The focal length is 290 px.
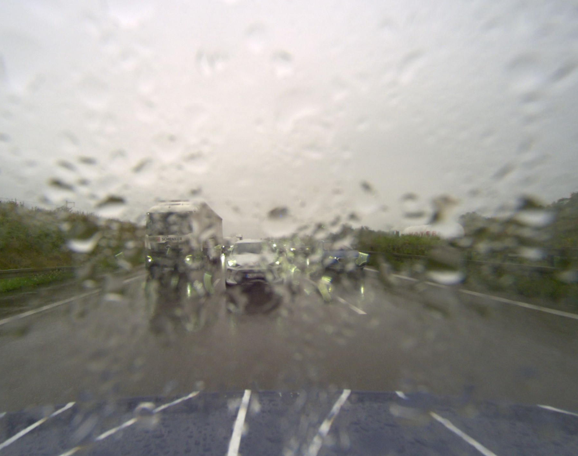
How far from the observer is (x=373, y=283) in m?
11.2

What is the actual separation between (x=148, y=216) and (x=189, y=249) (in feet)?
8.58

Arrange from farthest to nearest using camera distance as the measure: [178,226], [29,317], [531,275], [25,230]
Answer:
[25,230] → [178,226] → [531,275] → [29,317]

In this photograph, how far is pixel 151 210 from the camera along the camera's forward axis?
13808 millimetres

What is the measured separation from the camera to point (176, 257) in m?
13.5

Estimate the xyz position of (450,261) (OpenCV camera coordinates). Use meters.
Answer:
(6.62, 1.44, 13.42)

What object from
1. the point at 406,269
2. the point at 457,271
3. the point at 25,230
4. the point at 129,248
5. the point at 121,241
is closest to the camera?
the point at 457,271

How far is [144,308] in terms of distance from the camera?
6.96 meters

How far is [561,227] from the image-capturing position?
37.6 m

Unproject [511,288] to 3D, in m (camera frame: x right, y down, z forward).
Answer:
(5.68, 1.62, 8.50)

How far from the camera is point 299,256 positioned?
2866 centimetres

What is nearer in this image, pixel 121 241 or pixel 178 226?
pixel 178 226

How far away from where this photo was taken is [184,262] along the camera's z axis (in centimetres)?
1351

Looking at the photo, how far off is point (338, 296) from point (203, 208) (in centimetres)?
1088

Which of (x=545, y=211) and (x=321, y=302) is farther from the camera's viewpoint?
(x=545, y=211)

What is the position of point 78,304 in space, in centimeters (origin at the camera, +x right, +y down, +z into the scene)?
(-595, 216, 742)

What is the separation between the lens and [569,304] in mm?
7260

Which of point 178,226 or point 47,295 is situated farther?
point 178,226

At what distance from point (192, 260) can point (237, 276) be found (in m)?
6.27

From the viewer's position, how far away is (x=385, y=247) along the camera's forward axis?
53.6 ft

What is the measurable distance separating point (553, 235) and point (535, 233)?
3467mm

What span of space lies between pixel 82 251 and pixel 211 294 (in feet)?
57.7

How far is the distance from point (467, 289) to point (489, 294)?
94 cm
